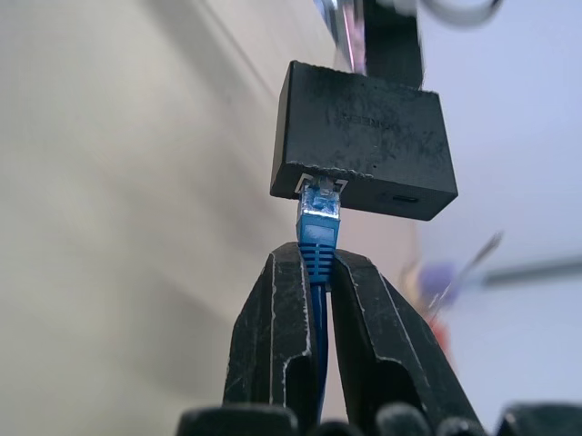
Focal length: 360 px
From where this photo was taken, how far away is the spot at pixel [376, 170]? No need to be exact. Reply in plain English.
The spot at pixel [376, 170] lies at roughly 0.11 meters from the camera.

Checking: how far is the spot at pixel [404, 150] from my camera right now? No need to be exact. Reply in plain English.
The scene depth at the spot at pixel [404, 150] is 0.11 meters.

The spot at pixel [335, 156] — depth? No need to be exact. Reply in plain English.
Along the camera's viewing axis, the spot at pixel [335, 156] is 0.11 meters out.

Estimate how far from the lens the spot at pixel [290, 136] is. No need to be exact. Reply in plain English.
The depth of the spot at pixel [290, 136] is 0.11 meters.

